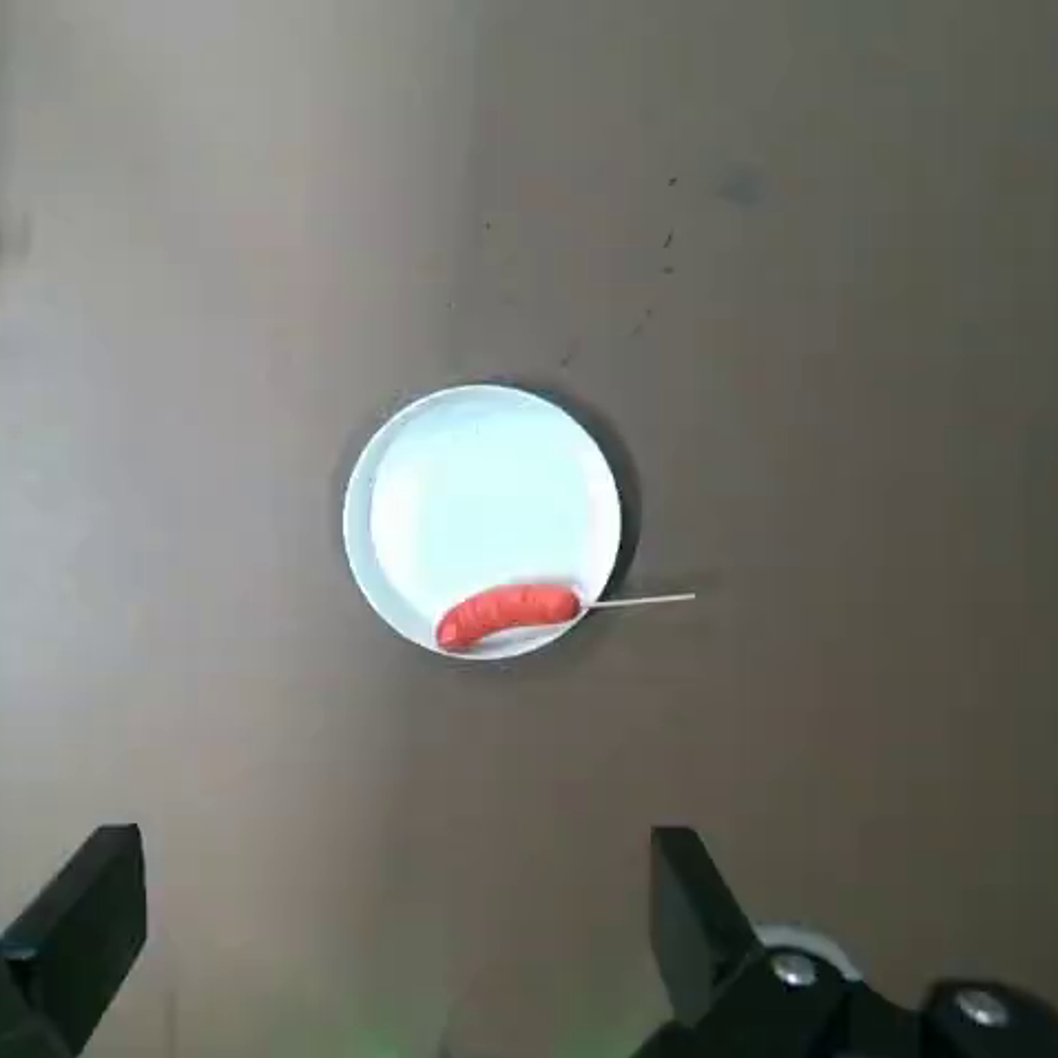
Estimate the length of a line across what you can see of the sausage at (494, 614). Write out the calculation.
Actual size ≈ 9.4 cm
Edge pixels: (437, 630), (573, 593)
Apparent size = √((573 - 437)² + (630 - 593)²) = 141 px
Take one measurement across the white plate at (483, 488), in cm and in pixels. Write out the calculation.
Actual size ≈ 18.4 cm
Edge pixels: (348, 553), (608, 465)
Apparent size = √((608 - 348)² + (553 - 465)²) = 274 px
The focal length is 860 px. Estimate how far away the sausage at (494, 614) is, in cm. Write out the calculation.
Depth = focal length × actual size / apparent size = 860 × 9.4 / 141 = 57.3 cm
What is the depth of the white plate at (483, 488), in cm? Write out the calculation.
Depth = focal length × actual size / apparent size = 860 × 18.4 / 274 = 57.8 cm
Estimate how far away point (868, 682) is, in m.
0.594
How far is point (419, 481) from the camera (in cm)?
58.1
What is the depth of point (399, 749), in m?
0.617
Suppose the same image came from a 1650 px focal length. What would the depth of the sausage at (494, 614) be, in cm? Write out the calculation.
Depth = focal length × actual size / apparent size = 1650 × 9.4 / 141 = 110.0 cm
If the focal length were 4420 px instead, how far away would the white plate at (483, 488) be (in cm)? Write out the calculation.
Depth = focal length × actual size / apparent size = 4420 × 18.4 / 274 = 296.8 cm
